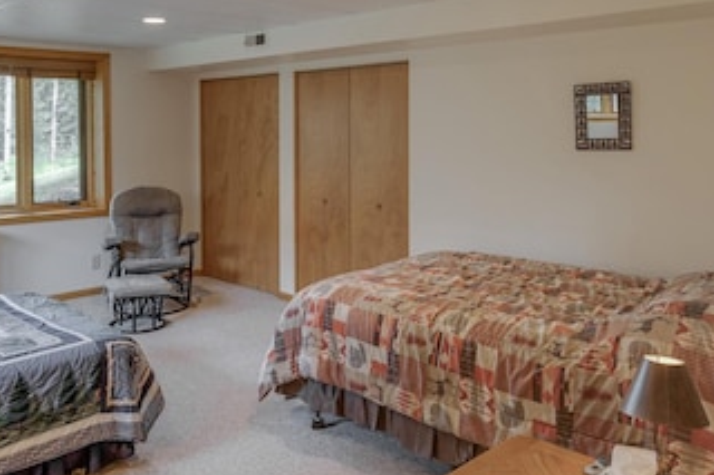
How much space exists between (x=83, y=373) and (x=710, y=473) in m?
2.32

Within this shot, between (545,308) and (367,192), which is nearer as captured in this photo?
(545,308)

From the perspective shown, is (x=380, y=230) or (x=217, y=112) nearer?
(x=380, y=230)

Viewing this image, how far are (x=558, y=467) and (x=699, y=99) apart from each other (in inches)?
100

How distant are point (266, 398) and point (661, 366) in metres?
2.46

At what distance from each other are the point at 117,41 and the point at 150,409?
3709 millimetres

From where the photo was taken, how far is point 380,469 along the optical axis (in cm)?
322

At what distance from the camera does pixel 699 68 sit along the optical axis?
3.95 m

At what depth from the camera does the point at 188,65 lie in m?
5.98

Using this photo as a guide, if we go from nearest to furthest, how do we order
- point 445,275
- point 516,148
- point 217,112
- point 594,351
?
1. point 594,351
2. point 445,275
3. point 516,148
4. point 217,112

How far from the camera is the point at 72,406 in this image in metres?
2.89

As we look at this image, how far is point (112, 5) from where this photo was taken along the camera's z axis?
4.01 meters

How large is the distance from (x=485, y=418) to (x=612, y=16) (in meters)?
2.14

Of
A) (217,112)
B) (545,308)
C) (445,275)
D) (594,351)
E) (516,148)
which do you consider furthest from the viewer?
(217,112)

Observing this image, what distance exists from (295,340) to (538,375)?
124 centimetres

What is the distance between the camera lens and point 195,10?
426 centimetres

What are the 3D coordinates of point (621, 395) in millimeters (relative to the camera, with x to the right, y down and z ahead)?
(886, 536, 2601)

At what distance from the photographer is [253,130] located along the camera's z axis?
635cm

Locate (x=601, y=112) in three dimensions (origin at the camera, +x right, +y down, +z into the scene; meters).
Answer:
(1.39, -0.74, 4.30)

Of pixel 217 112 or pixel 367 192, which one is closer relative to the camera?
pixel 367 192

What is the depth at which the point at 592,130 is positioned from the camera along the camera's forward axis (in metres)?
4.36

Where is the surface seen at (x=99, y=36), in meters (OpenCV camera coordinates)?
(-2.09, -1.63, 5.38)

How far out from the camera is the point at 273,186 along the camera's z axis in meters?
6.25
